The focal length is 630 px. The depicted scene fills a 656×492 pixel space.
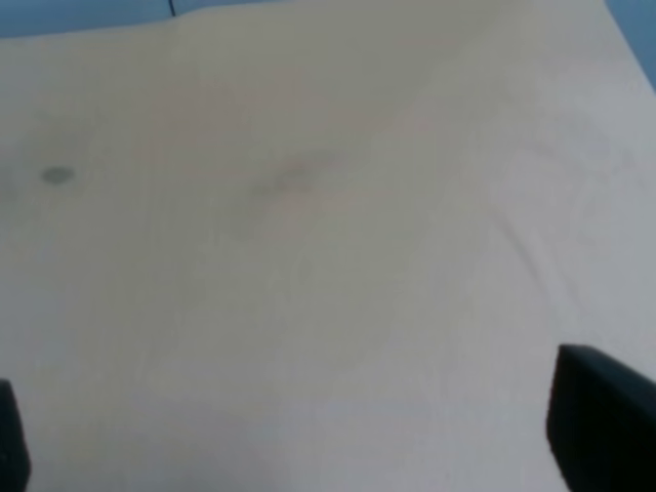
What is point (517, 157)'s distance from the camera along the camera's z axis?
49.0 centimetres

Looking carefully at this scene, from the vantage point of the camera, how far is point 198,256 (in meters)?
0.450

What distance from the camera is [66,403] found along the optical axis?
390mm

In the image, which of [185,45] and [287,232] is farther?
[185,45]

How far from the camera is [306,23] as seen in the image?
23.58 inches

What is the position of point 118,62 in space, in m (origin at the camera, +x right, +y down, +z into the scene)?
(-0.196, -0.179, 0.577)

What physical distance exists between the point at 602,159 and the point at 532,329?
165 mm

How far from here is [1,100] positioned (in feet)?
1.815

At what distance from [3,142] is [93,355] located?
0.228m

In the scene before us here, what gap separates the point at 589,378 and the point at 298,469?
283 mm

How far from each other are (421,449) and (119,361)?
197 millimetres

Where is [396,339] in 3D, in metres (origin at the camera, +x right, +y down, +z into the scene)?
(0.040, 0.052, 0.405)

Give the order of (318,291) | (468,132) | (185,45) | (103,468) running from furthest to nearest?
(185,45)
(468,132)
(318,291)
(103,468)

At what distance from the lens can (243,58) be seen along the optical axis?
573mm

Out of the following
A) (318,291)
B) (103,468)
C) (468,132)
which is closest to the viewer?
(103,468)

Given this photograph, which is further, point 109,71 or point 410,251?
point 109,71

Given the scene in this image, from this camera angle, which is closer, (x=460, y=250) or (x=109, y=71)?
(x=460, y=250)

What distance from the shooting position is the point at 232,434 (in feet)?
1.228

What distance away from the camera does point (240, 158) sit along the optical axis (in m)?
0.504

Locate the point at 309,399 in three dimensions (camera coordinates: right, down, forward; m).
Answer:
(-0.015, 0.086, 0.384)

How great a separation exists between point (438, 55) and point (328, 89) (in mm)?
105

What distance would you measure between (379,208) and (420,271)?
6.2 centimetres

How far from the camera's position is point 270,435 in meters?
0.373
